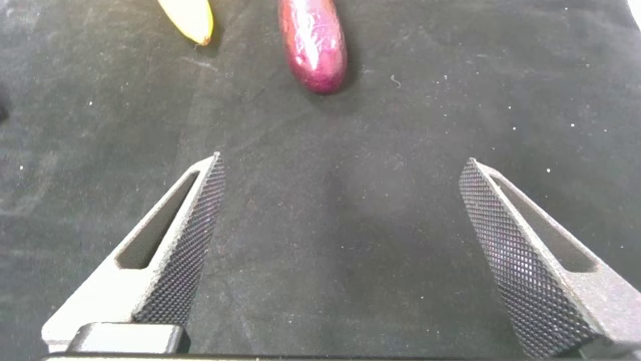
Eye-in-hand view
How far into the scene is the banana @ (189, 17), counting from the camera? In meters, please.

0.24

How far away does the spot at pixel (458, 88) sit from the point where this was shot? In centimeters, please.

24

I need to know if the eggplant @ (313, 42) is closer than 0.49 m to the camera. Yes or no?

yes

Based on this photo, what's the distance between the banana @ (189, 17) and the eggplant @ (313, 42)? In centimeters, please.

10

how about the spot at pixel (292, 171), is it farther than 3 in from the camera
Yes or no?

yes

